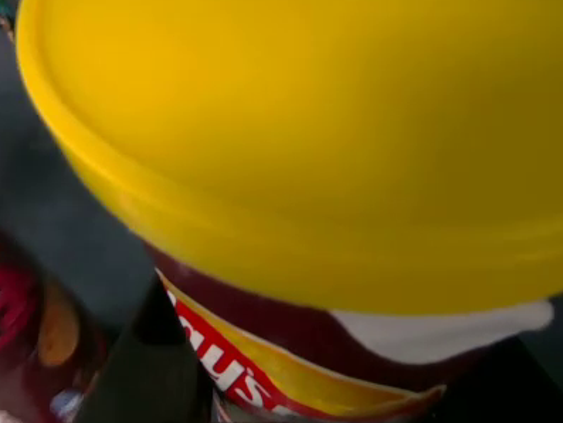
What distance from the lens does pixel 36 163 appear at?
0.361 metres

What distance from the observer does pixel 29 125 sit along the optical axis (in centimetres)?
39.0

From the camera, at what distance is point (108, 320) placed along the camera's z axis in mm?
279

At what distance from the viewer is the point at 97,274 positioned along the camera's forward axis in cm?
29.9

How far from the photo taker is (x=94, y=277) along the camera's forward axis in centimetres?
29.7

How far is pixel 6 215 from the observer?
33.0 centimetres
